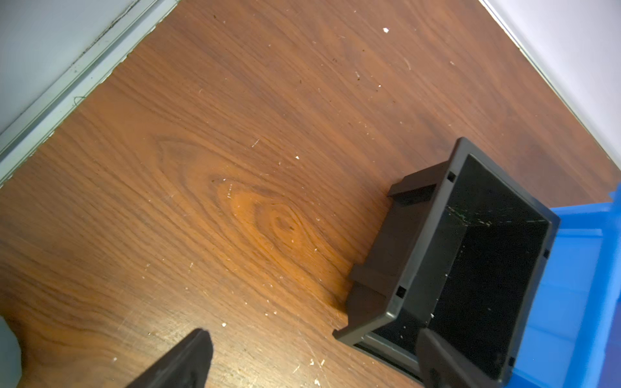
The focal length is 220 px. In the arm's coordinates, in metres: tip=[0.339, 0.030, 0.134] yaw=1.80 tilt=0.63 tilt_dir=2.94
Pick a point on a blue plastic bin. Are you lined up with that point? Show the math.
Blue plastic bin: at (553, 359)
Spot straight below the gripper: (275, 279)
Gap right in the image ≈ 0.181 m
Gap up in the image ≈ -0.042 m
Image right, in the arm's axes = (cos(yaw), sin(yaw)) = (cos(1.80), sin(1.80)) = (-0.227, 0.974)
Image up, in the arm's axes = (-sin(yaw), cos(yaw)) = (-0.974, -0.227)
Move = gap right × image right + gap up × image up = 0.181 × (-0.227, 0.974) + (-0.042) × (-0.974, -0.227) = (0.000, 0.186) m
Goal = tip + move = (0.339, 0.030) + (0.000, 0.186) = (0.339, 0.216) m
Length of the move = √(0.000² + 0.186²) = 0.186 m
Lined up (within 0.02 m)? 0.186 ≥ 0.02, so no
